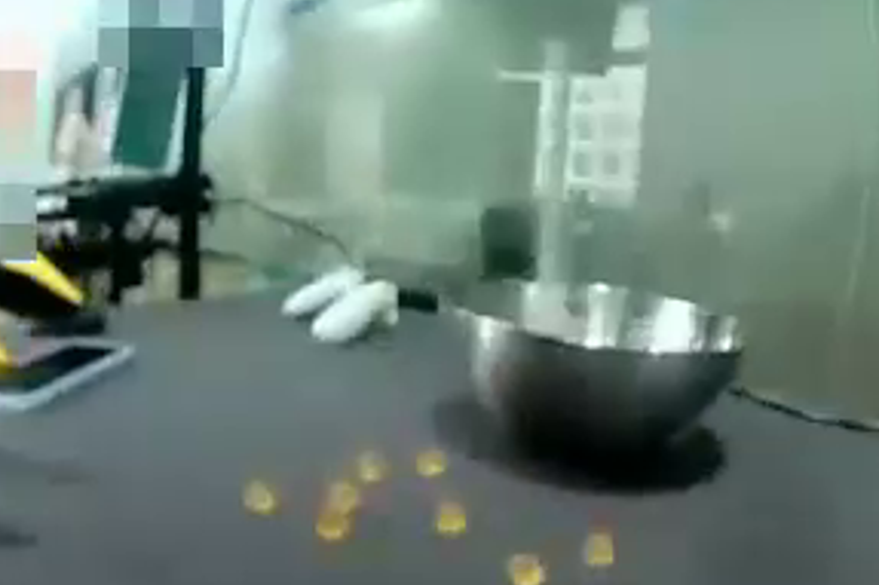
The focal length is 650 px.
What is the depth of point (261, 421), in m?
0.431
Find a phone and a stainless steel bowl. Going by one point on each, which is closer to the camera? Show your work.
Phone: at (81, 359), depth ≈ 50.9 cm
Stainless steel bowl: at (592, 366), depth ≈ 32.3 cm
Compare the depths: 32.3 < 50.9
Closer: stainless steel bowl
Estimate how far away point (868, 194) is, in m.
0.506
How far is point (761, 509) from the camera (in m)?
0.338
